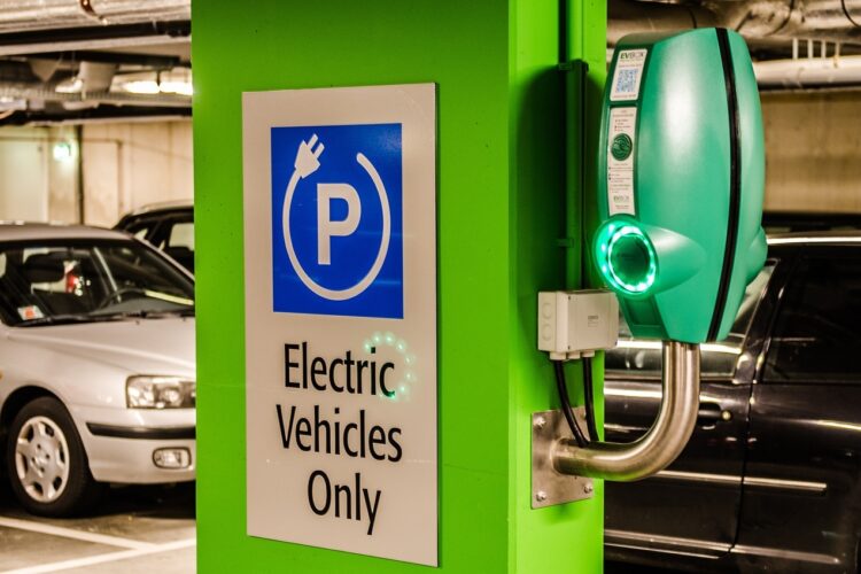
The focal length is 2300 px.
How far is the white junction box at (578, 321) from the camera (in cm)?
507.5
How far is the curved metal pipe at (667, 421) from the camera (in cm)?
485.5
